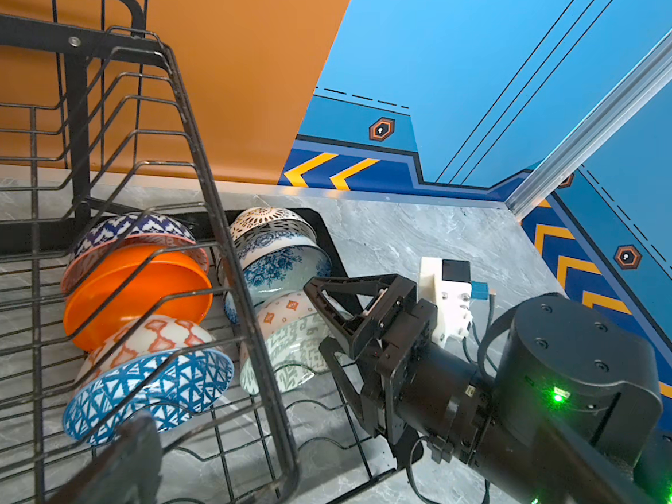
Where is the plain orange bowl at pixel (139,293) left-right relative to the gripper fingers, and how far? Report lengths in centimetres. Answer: 16.1 to the left
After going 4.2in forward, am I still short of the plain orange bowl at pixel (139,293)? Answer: Yes
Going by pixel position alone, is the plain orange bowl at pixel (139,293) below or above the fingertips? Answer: Above
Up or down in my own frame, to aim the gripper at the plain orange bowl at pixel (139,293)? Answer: down
